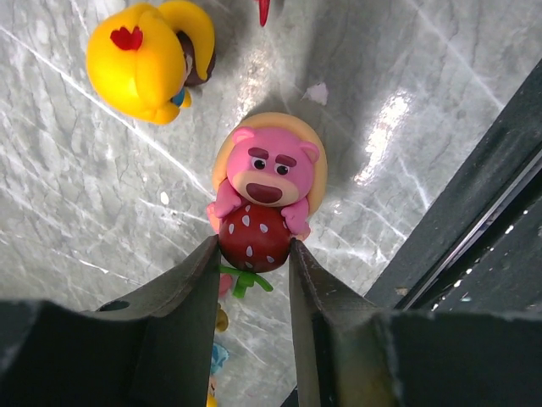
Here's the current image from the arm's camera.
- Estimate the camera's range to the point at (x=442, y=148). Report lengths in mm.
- Roughly 147 mm from the viewpoint.
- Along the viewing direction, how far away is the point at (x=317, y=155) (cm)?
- It's 13.7 cm away.
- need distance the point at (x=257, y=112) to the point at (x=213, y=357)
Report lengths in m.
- About 0.198 m.
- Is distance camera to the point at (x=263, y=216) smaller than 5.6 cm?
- No.
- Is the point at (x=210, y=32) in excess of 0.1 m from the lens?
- Yes.
